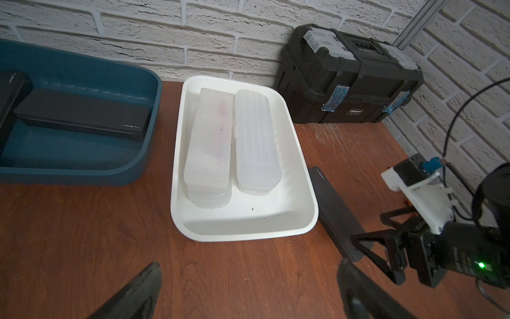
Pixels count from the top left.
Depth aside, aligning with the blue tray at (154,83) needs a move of 0.206 metres left and 0.060 metres up.
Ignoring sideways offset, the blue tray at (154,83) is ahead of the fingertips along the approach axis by 0.353 metres.
